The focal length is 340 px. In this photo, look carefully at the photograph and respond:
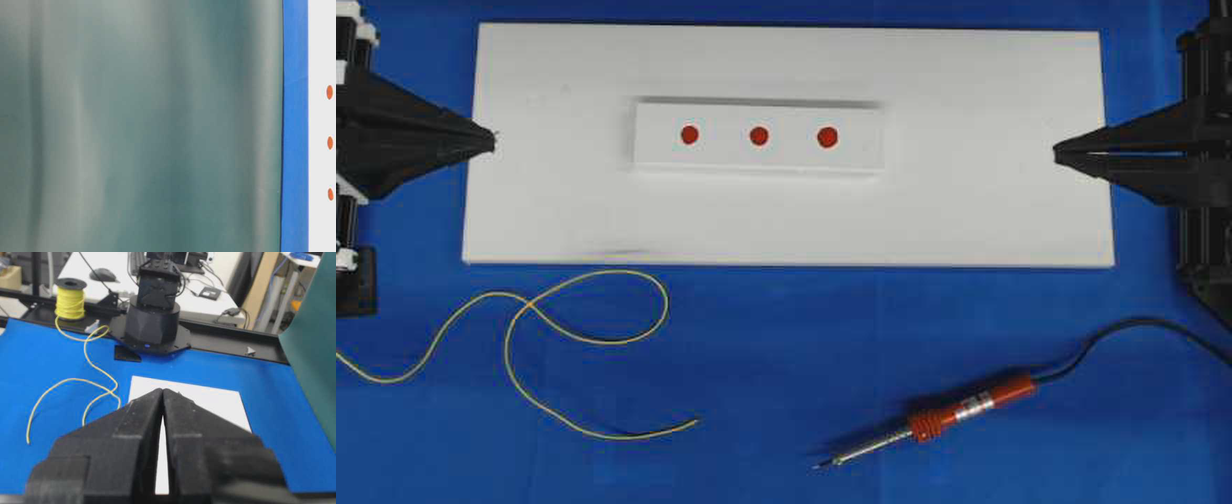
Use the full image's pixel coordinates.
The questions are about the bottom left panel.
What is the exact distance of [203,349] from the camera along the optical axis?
73.1 cm

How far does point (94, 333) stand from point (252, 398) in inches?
12.88

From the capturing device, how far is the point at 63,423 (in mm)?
448

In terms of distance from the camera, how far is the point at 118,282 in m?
1.067

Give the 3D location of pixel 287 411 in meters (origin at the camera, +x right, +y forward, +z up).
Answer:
(0.210, 0.588, -0.050)

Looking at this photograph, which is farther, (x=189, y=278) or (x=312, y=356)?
(x=189, y=278)

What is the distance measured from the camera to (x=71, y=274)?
110.9 centimetres

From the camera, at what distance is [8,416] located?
44.5 centimetres

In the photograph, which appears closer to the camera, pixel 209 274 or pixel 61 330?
pixel 61 330

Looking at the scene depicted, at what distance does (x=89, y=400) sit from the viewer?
496 mm

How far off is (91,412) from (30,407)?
82mm

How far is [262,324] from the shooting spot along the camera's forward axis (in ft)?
6.315

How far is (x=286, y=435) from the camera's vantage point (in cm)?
53.3

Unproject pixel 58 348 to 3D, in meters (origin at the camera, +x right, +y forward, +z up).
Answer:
(-0.191, 0.612, 0.063)

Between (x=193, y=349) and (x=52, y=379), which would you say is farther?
(x=193, y=349)

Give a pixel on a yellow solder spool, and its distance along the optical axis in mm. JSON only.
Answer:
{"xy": [70, 298], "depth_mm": 706}

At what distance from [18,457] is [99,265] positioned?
38.48 inches

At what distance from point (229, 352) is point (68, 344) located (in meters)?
0.334
